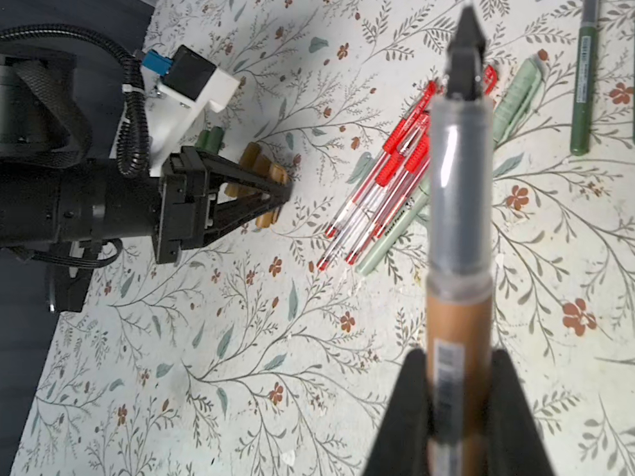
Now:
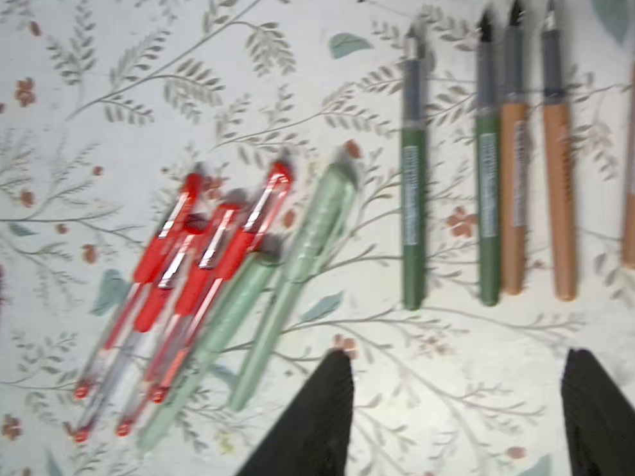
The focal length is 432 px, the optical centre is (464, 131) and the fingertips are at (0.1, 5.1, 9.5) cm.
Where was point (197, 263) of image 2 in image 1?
[425, 134]
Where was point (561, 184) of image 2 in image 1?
out of view
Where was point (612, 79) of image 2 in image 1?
out of view
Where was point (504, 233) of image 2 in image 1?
out of view
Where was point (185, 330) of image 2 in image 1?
[408, 183]
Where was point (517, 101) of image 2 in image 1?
out of view
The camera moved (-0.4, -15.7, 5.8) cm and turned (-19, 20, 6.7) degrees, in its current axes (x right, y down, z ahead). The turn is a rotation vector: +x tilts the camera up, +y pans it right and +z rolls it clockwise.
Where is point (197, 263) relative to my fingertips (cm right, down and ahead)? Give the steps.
Match in image 1: (425, 134)
Lens distortion: small
With the camera's turn undone = (425, 134) rotated by (19, -20, -6.7) degrees = (244, -8)
Shift in y = -8 − 263 = -271 px
Pixels from centre = -8 − 131 = -139 px
Depth = (focal length × move down − pixels from centre × move ahead) / shift = (432 × (-15.7) − (-139) × 5.8) / (-271) = (-6782.4 − (-806.2)) / (-271) = -5976.2 / (-271) = 22.1 cm
Right of the camera ≈ -13.7 cm
Down from the camera ≈ 6.3 cm
Offset = (right, down, depth) − fingertips = (-13.7, 6.3, 22.1) − (0.1, 5.1, 9.5) = (-13.8, 1.2, 12.6) cm
If I closed now, would that point be between the fingertips? no
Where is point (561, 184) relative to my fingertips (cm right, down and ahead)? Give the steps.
Match in image 1: out of view, so can't triangulate
Depth by eye ≈ 18.1 cm
Right of the camera = (x − centre x) × depth / focal length = (561 − 464) × 18.1 / 432 = 4.1 cm
Down from the camera = (y − centre y) × depth / focal length = (184 − 131) × 18.1 / 432 = 2.2 cm
Offset = (right, down, depth) − fingertips = (4.1, 2.2, 18.1) − (0.1, 5.1, 9.5) = (4.0, -2.9, 8.6) cm
If I closed now, would that point be between the fingertips? no
